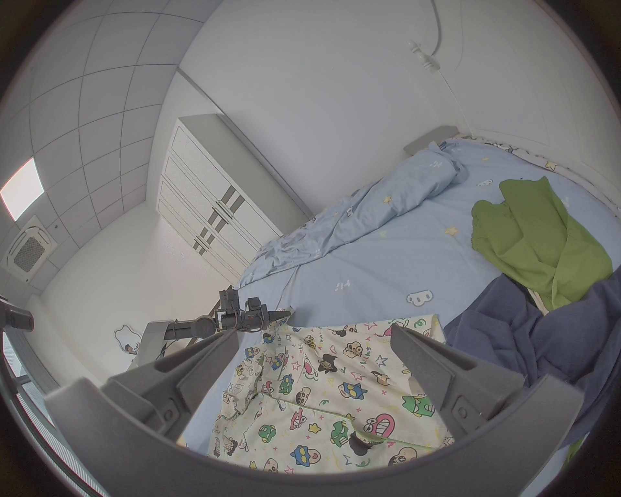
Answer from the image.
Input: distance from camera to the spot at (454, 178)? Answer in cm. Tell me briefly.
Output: 41.7 cm or so.
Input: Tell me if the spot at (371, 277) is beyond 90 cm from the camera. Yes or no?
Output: no
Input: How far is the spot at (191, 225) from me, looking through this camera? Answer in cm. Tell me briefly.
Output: 184.2 cm or so.
